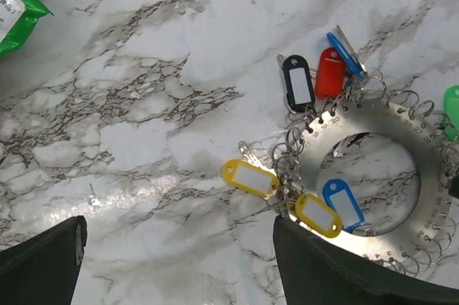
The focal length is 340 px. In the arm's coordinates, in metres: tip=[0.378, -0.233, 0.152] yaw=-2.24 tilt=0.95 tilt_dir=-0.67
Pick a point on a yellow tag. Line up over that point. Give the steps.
Yellow tag: at (238, 174)
Where the gripper would land: (184, 217)
Offset right in the picture ≈ 0.045 m
Offset up in the picture ≈ 0.036 m
Picture right, in the arm's axes = (cos(yaw), sin(yaw)) = (cos(-2.24), sin(-2.24)) = (-0.620, -0.784)
Picture up, in the arm's axes = (-sin(yaw), cos(yaw)) = (0.784, -0.620)
Move = offset right * picture right + offset up * picture up = 0.045 * (-0.620, -0.784) + 0.036 * (0.784, -0.620) = (0.000, -0.058) m
Target = tip + move = (0.378, -0.233) + (0.000, -0.058) = (0.378, -0.291) m
Length of the move = sqrt(0.000^2 + (-0.058)^2) = 0.058 m
Lined up already (within 0.02 m)? 0.058 >= 0.02, so no
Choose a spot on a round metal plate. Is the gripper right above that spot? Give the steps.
Round metal plate: at (374, 116)
Where the gripper would land: (184, 217)
Offset right in the picture ≈ 0.156 m
Offset up in the picture ≈ 0.081 m
Picture right, in the arm's axes = (cos(yaw), sin(yaw)) = (cos(-2.24), sin(-2.24)) = (-0.620, -0.784)
Picture up, in the arm's axes = (-sin(yaw), cos(yaw)) = (0.784, -0.620)
Move = offset right * picture right + offset up * picture up = 0.156 * (-0.620, -0.784) + 0.081 * (0.784, -0.620) = (-0.033, -0.173) m
Target = tip + move = (0.378, -0.233) + (-0.033, -0.173) = (0.345, -0.406) m
Length of the move = sqrt((-0.033)^2 + (-0.173)^2) = 0.176 m
Lined up (within 0.02 m)? 0.176 >= 0.02, so no
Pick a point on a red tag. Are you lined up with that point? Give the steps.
Red tag: at (330, 74)
Where the gripper would land: (184, 217)
Offset right in the picture ≈ 0.124 m
Offset up in the picture ≈ 0.119 m
Picture right, in the arm's axes = (cos(yaw), sin(yaw)) = (cos(-2.24), sin(-2.24)) = (-0.620, -0.784)
Picture up, in the arm's axes = (-sin(yaw), cos(yaw)) = (0.784, -0.620)
Move = offset right * picture right + offset up * picture up = 0.124 * (-0.620, -0.784) + 0.119 * (0.784, -0.620) = (0.016, -0.171) m
Target = tip + move = (0.378, -0.233) + (0.016, -0.171) = (0.394, -0.404) m
Length of the move = sqrt(0.016^2 + (-0.171)^2) = 0.172 m
Lined up (within 0.02 m)? 0.172 >= 0.02, so no
